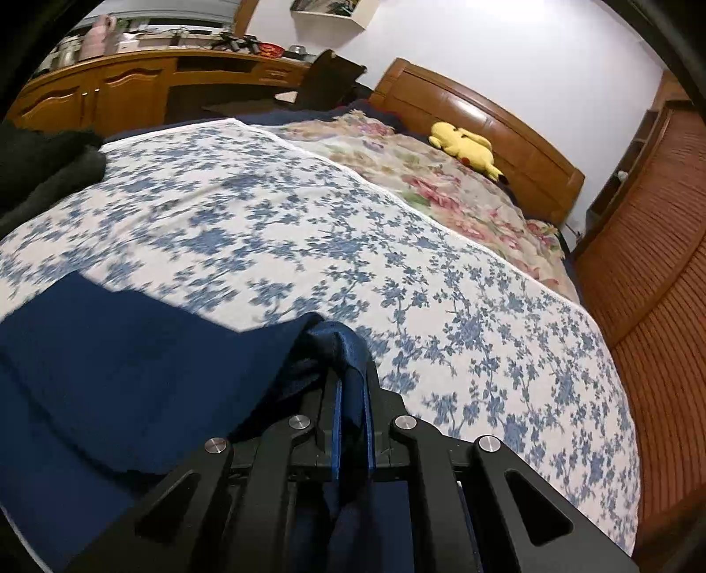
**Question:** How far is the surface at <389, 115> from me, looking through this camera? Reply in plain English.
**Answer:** About 52.2 in.

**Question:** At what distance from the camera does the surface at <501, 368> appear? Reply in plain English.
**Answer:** 13.5 in from the camera.

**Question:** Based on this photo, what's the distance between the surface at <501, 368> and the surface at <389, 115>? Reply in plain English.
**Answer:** ~59.8 in

